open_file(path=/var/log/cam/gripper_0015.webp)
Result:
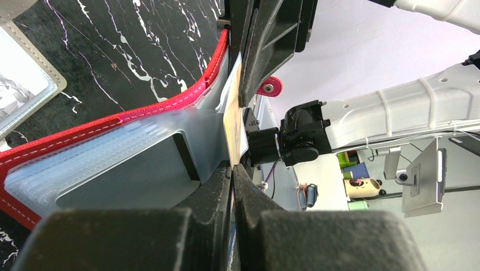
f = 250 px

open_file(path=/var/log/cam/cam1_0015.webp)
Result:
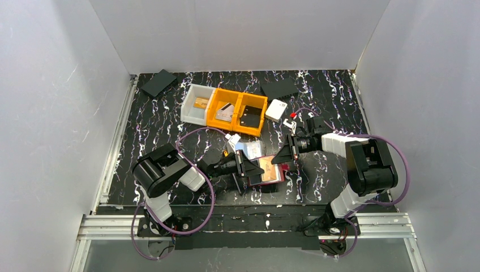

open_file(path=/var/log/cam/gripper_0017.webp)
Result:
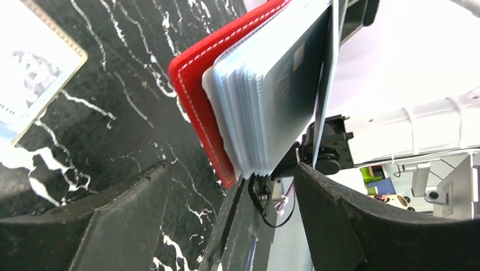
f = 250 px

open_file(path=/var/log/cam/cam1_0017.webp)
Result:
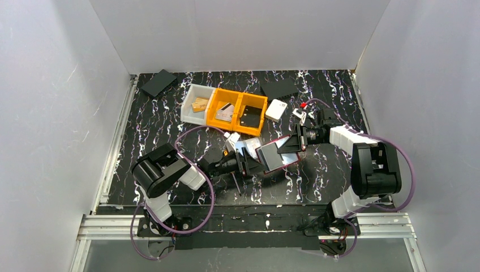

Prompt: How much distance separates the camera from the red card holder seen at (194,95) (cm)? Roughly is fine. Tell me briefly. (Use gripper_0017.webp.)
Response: Roughly 10 cm.

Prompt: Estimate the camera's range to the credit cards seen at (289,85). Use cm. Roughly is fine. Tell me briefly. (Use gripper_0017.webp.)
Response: The camera is 11 cm from the credit cards seen at (289,85).

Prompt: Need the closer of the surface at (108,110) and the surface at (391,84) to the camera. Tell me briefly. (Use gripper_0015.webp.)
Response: The surface at (108,110) is nearer the lens.

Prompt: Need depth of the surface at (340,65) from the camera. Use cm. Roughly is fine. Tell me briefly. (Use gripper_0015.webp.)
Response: Estimated at 62 cm.

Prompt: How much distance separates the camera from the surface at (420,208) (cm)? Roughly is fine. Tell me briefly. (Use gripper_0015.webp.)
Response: About 74 cm.

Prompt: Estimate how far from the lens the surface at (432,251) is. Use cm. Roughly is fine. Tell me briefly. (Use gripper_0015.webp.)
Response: That's 216 cm.

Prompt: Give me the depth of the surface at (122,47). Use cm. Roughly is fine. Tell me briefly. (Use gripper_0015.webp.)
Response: 21 cm from the camera.

